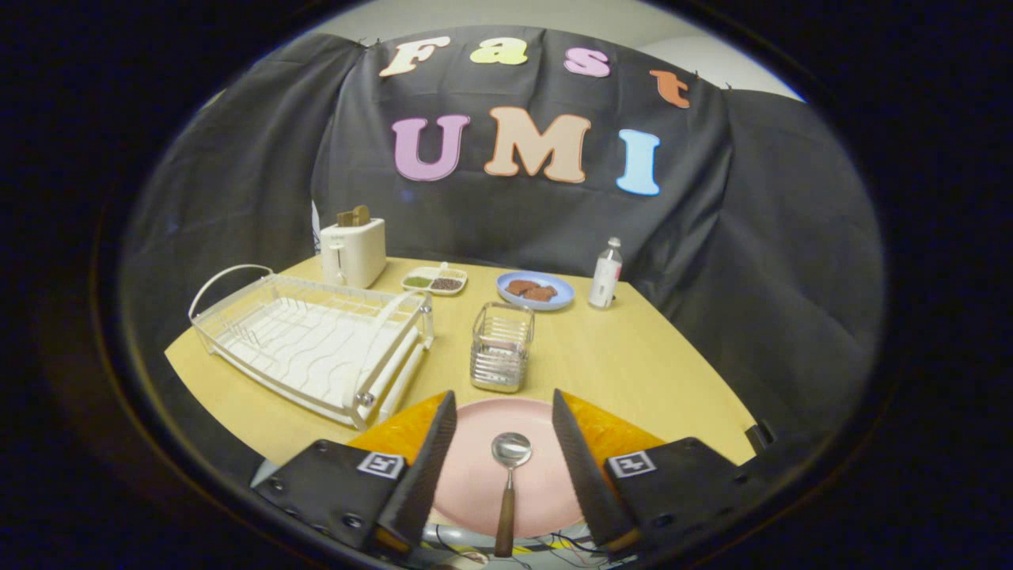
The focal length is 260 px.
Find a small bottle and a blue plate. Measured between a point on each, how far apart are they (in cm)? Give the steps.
Small bottle: at (610, 260), depth ≈ 59.5 cm
Blue plate: at (543, 305), depth ≈ 58.8 cm
Difference in the image plane ≈ 21.1 cm
Depth difference = 59.5 - 58.8 = 0.7 cm
Total distance = √(difference in the image plane² + depth difference²) = √(21.1² + 0.7²) = 21.1 cm
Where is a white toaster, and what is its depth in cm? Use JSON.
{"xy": [353, 244], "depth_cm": 51.4}
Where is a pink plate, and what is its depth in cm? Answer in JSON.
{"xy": [472, 477], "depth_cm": 20.6}
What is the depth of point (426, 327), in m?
0.45
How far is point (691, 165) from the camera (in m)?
0.71
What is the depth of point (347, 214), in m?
0.56
